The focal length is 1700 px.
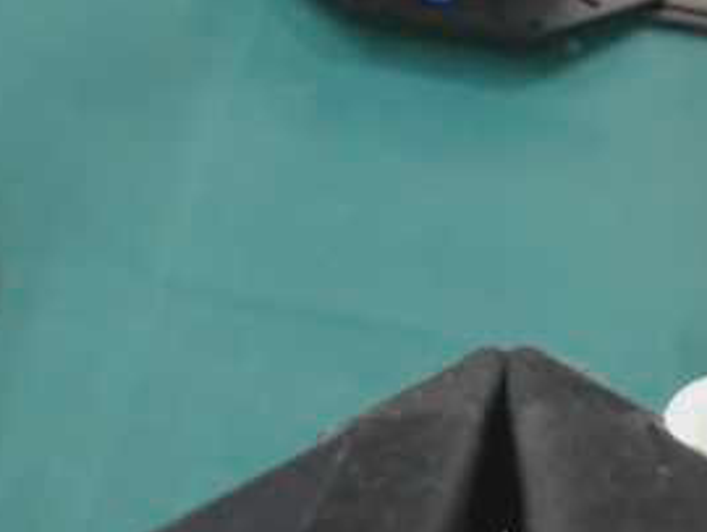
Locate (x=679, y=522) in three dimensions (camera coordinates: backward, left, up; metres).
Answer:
(-0.103, -0.020, -0.016)

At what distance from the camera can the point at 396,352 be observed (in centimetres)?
56.9

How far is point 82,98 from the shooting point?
0.665 m

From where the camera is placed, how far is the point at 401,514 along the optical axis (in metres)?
0.107

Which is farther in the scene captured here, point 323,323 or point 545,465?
point 323,323

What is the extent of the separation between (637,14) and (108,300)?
0.314 m

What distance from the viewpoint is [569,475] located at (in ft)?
0.374

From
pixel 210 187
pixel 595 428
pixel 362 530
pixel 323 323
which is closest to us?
pixel 362 530

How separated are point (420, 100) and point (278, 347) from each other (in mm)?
173

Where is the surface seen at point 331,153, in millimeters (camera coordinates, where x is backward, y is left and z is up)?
(-659, 8, 43)

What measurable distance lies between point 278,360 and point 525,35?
0.227 metres

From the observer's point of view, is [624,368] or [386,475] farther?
[624,368]

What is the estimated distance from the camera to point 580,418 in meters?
0.128

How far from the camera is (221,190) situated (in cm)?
63.0

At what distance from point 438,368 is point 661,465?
45.1 cm

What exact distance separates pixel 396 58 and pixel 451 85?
0.028 meters

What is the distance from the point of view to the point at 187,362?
0.552 meters

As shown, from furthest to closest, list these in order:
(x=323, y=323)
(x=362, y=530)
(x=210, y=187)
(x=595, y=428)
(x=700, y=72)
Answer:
(x=700, y=72)
(x=210, y=187)
(x=323, y=323)
(x=595, y=428)
(x=362, y=530)

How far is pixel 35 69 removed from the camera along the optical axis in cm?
67.7

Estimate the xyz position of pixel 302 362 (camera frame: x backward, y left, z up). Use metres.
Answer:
(-0.559, 0.017, -0.032)

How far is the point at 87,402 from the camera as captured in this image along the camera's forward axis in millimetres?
532

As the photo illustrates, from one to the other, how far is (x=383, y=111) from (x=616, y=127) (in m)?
0.099

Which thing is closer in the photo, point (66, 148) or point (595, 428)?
point (595, 428)
